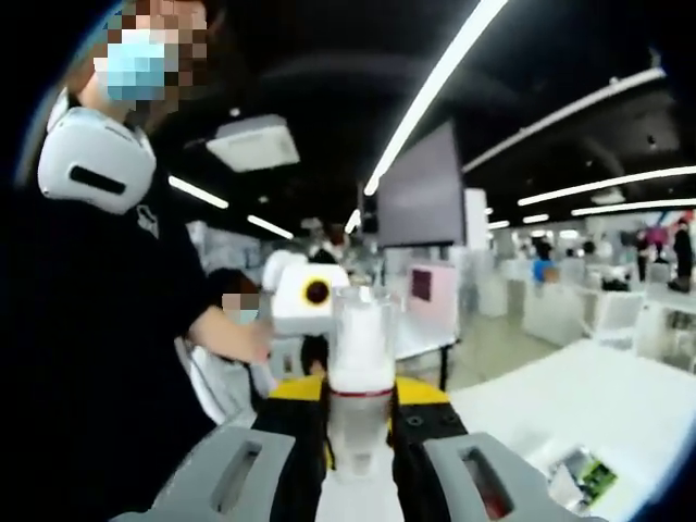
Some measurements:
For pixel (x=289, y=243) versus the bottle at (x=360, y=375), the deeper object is pixel (x=289, y=243).
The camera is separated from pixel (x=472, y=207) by 14 feet.
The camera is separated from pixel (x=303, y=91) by 6 feet.
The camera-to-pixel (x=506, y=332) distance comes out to 9 feet.
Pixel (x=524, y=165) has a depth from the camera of 10 feet.
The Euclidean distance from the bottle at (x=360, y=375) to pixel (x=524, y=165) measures 15 feet.
